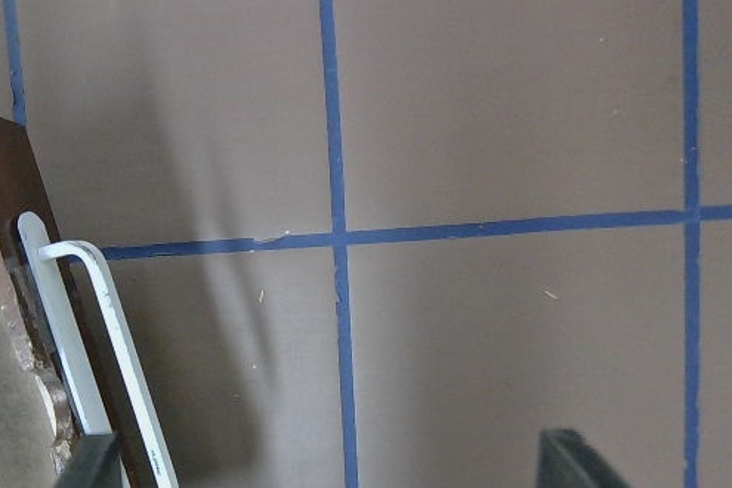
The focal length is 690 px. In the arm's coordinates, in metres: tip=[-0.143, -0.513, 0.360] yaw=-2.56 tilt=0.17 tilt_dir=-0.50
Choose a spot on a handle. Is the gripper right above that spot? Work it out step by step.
Handle: at (45, 255)
Spot straight below the gripper: (345, 310)
Error right in the image ≈ -0.156 m
Error up in the image ≈ 0.044 m
Image right, in the arm's axes = (cos(yaw), sin(yaw)) = (cos(-2.56), sin(-2.56)) = (-0.836, -0.549)
Image up, in the arm's axes = (-sin(yaw), cos(yaw)) = (0.549, -0.836)
Move = error right · image right + error up · image up = -0.156 · (-0.836, -0.549) + 0.044 · (0.549, -0.836) = (0.155, 0.049) m
New position = tip + move = (-0.143, -0.513) + (0.155, 0.049) = (0.012, -0.464) m
Distance to move = √(0.155² + 0.049²) = 0.163 m
Lined up (within 0.02 m)? 0.163 ≥ 0.02, so no
